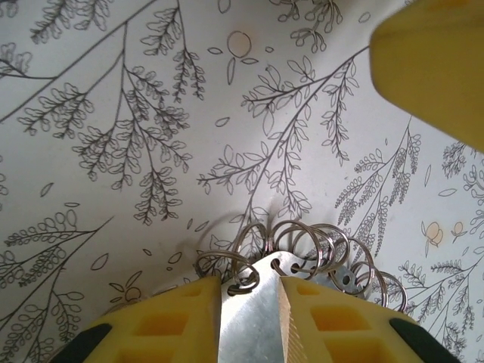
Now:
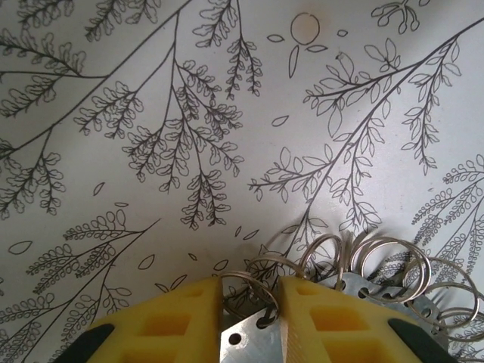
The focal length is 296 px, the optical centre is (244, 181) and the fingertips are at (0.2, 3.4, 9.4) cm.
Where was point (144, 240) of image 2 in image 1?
[96, 240]
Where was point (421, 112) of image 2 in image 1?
[334, 115]
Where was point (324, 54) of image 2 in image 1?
[256, 65]
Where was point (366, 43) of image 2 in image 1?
[288, 58]
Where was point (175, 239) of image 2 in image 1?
[129, 236]
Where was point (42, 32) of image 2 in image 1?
out of view
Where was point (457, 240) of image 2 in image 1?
[369, 219]
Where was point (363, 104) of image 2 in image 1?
[289, 108]
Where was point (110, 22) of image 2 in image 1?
[57, 26]
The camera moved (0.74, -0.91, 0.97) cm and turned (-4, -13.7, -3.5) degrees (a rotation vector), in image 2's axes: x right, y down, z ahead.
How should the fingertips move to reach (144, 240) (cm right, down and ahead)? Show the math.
Match in image 1: (96, 240)
Lens distortion: small
With the camera's turn undone = (96, 240) rotated by (4, 13.7, 3.5) degrees = (175, 208)
Disparity in y = 208 - 240 = -32 px
Pixels from centre = 208 - 181 = 27 px
Depth = (focal length · move down - pixels from centre · move ahead) / disparity = (296 · (-0.91) - 27 · 0.97) / (-32) = (-269.36 - 26.19) / (-32) = -295.55 / (-32) = 9.2 cm
Right of the camera = (x - centre x) · depth / focal length = (144 - 244) · 9.2 / 296 = -3.1 cm
Down from the camera = (y - centre y) · depth / focal length = (240 - 181) · 9.2 / 296 = 1.8 cm
From the fingertips = (right, down, depth) - fingertips = (-3.1, 1.8, 9.2) - (0.2, 3.4, 9.4) = (-3.3, -1.6, -0.2) cm
Would closing now pinch that exact spot? maybe
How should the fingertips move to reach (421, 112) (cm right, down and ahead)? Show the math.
Match in image 1: (334, 115)
Lens distortion: small
With the camera's turn undone = (334, 115) rotated by (4, 13.7, 3.5) degrees = (427, 93)
Disparity in y = 93 - 112 = -19 px
Pixels from centre = 93 - 181 = -88 px
Depth = (focal length · move down - pixels from centre · move ahead) / disparity = (296 · (-0.91) - (-88) · 0.97) / (-19) = (-269.36 - (-85.36)) / (-19) = -184 / (-19) = 9.7 cm
Right of the camera = (x - centre x) · depth / focal length = (421 - 244) · 9.7 / 296 = 5.8 cm
Down from the camera = (y - centre y) · depth / focal length = (112 - 181) · 9.7 / 296 = -2.3 cm
From the fingertips = (right, down, depth) - fingertips = (5.8, -2.3, 9.7) - (0.2, 3.4, 9.4) = (5.6, -5.7, 0.3) cm
Would closing now pinch that exact spot? no
